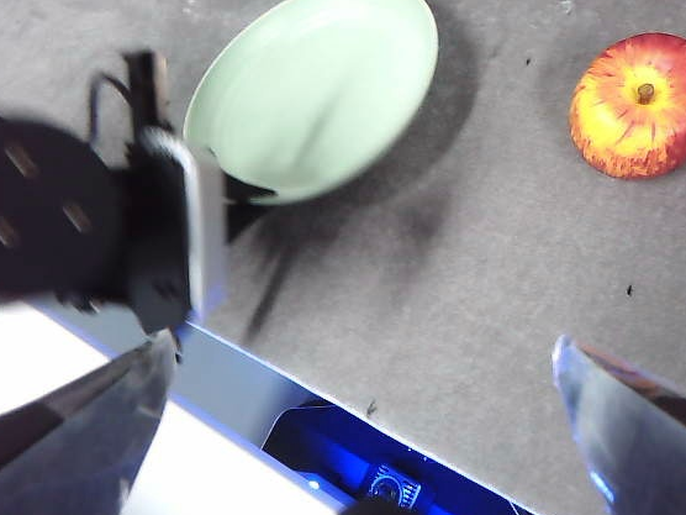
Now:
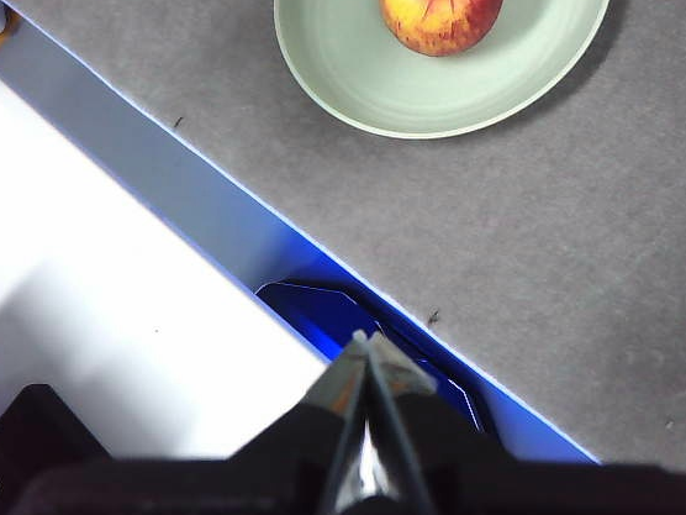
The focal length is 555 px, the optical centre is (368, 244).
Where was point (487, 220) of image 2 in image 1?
[401, 308]
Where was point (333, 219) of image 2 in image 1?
[271, 336]
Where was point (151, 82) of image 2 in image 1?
hidden
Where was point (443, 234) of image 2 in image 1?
[366, 328]
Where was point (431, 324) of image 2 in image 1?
[369, 415]
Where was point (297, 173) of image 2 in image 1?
[236, 302]
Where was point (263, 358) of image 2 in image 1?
[226, 482]
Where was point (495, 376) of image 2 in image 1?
[433, 453]
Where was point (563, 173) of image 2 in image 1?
[456, 253]
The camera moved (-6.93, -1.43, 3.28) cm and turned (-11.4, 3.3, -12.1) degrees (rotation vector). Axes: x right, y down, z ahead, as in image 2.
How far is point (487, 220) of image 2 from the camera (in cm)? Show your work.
Same point in image 1: (401, 308)
Lens distortion: small
With the camera's turn undone = (401, 308) rotated by (11.4, -3.3, 12.1) degrees = (367, 200)
Shift in x = 367 − 487 = -120 px
Pixels from centre = 367 − 368 = -1 px
Depth = (focal length × move right − pixels from centre × move ahead) ÷ shift = (555 × (-6.93) − (-1) × 3.28) ÷ (-120) = (-3846.15 − (-3.28)) ÷ (-120) = -3842.87 ÷ (-120) = 32.0 cm
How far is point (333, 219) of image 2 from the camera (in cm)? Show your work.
Same point in image 1: (271, 336)
Lens distortion: small
With the camera's turn undone = (271, 336) rotated by (11.4, -3.3, 12.1) degrees = (233, 200)
Shift in x = 233 − 333 = -100 px
Pixels from centre = 233 − 368 = -135 px
Depth = (focal length × move right − pixels from centre × move ahead) ÷ shift = (555 × (-6.93) − (-135) × 3.28) ÷ (-100) = (-3846.15 − (-442.8)) ÷ (-100) = -3403.35 ÷ (-100) = 34.0 cm
